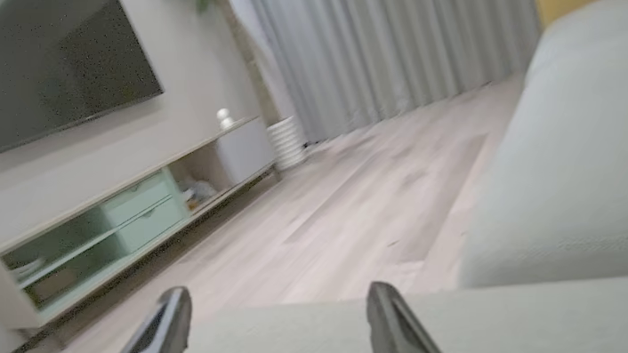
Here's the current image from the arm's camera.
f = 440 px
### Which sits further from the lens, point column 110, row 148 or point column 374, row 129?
point column 374, row 129

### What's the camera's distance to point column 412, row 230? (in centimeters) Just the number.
151

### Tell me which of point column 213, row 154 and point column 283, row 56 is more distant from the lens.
point column 283, row 56

